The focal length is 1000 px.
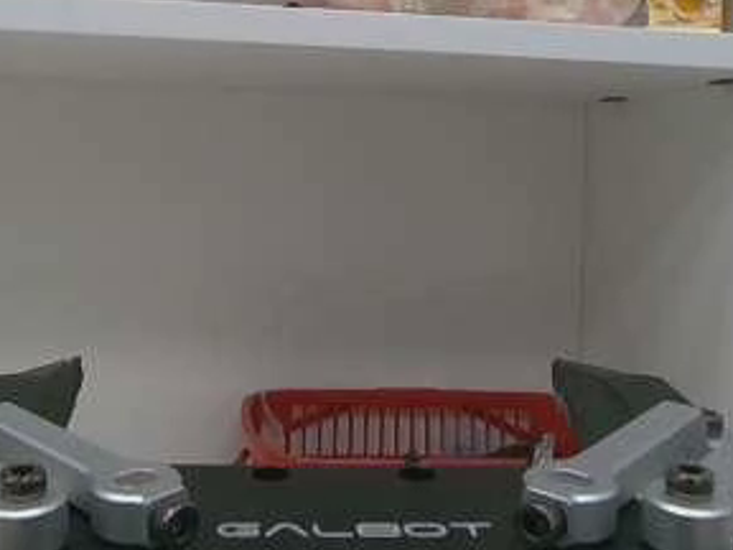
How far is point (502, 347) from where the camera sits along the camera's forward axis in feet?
2.439

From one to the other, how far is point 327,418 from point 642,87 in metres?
0.308

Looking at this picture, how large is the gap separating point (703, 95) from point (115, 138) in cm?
37.6

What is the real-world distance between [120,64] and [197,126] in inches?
5.37

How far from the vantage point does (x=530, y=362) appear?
749mm

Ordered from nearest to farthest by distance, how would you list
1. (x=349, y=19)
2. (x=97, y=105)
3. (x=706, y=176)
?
(x=349, y=19)
(x=706, y=176)
(x=97, y=105)

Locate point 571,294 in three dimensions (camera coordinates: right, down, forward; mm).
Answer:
(148, 12, 751)

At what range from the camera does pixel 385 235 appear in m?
0.717

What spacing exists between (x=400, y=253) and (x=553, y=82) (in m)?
0.186

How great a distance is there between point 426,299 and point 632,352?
143 millimetres

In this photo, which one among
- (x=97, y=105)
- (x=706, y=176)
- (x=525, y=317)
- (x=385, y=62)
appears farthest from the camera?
(x=525, y=317)

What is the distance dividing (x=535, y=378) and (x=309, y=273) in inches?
7.22

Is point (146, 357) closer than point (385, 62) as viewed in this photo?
No

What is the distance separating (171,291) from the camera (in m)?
0.688

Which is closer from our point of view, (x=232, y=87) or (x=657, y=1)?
(x=657, y=1)

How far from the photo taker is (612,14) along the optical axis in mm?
533

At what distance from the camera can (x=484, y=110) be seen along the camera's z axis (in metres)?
0.724

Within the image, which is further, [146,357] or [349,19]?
[146,357]

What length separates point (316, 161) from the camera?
2.299ft

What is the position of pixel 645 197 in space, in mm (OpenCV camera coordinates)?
(178, -51, 657)

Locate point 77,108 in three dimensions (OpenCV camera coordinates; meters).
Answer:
(-0.198, -0.114, 0.661)

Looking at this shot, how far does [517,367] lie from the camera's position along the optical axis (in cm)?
74.7

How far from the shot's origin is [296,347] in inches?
28.00
